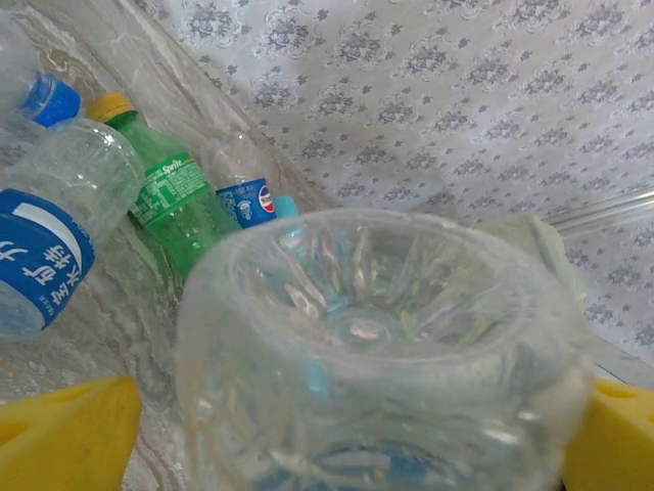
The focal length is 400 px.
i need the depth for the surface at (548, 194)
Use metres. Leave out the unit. 0.752
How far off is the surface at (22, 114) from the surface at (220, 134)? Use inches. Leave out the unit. 8.9
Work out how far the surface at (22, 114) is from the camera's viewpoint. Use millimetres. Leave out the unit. 242
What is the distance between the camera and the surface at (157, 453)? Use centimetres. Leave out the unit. 27.2
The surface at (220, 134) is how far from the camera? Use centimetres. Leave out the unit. 45.5
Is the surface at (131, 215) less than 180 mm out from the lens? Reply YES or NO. NO
